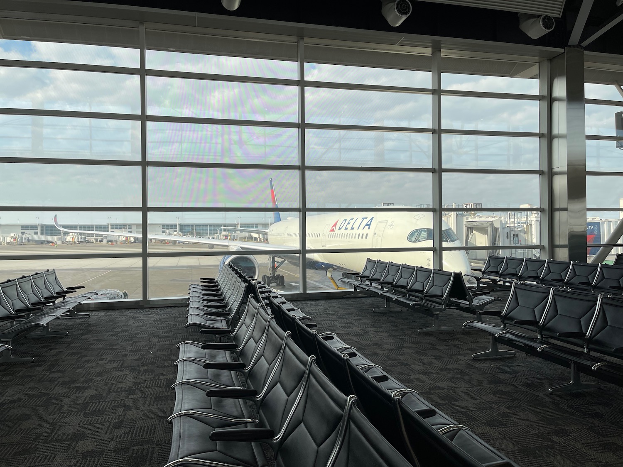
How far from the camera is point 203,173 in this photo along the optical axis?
775cm

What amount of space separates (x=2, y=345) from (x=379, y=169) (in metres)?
6.75

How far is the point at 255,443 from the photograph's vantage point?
184 centimetres

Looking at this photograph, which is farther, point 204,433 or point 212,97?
point 212,97

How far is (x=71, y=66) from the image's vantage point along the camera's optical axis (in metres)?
7.20

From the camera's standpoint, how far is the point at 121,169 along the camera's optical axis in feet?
24.2

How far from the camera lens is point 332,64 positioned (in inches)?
332

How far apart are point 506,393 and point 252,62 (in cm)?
717

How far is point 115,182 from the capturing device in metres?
7.34

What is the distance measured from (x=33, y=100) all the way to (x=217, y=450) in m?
7.59

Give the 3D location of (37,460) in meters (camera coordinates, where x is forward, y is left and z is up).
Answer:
(2.37, 1.58, -1.31)

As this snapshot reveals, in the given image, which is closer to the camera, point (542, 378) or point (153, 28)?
point (542, 378)

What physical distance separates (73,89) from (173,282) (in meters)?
3.81

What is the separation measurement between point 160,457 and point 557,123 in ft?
32.8

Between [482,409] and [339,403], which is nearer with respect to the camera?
[339,403]

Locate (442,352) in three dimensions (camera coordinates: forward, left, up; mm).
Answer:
(4555, -1446, -1315)

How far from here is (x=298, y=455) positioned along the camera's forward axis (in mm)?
1458

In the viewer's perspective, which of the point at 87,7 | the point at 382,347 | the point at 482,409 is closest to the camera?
the point at 482,409

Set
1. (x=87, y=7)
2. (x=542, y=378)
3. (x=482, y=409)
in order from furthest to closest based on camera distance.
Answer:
(x=87, y=7)
(x=542, y=378)
(x=482, y=409)

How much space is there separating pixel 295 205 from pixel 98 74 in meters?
4.23

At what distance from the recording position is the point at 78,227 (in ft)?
23.7

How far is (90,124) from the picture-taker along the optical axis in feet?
23.8

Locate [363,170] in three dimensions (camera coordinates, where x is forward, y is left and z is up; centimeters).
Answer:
(841, -106, 129)
